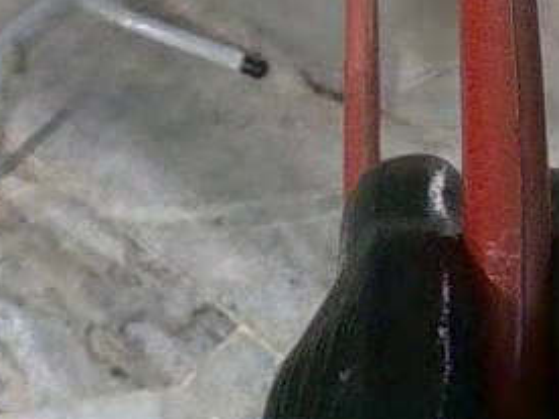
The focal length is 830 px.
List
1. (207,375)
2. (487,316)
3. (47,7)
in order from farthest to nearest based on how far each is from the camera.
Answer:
(47,7) → (207,375) → (487,316)

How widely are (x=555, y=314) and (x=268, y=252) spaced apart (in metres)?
0.886

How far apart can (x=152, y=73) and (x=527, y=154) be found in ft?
3.436

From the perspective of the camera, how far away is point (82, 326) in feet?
3.138

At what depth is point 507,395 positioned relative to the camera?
6.4 cm

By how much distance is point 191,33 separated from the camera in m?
1.033

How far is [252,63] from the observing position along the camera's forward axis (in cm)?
103.8

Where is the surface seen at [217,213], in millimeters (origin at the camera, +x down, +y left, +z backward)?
(3, 68, -983)

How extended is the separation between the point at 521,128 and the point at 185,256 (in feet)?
2.964

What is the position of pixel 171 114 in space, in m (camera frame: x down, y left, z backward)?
(-0.120, 0.131, -1.056)

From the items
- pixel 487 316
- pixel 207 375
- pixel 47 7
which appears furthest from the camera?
pixel 47 7

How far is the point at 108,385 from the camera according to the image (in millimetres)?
921

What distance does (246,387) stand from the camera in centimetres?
88.9

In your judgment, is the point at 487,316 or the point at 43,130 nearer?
the point at 487,316

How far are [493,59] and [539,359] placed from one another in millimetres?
31

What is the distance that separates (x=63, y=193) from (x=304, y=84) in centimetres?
31.5

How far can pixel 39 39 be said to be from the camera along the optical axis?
1.155 meters

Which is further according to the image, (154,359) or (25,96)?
(25,96)

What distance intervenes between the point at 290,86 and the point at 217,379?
37.0 centimetres

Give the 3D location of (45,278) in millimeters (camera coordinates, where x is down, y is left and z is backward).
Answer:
(75, 257, -992)

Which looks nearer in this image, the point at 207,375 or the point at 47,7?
the point at 207,375

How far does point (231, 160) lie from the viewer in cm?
100.9

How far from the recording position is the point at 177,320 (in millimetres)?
937
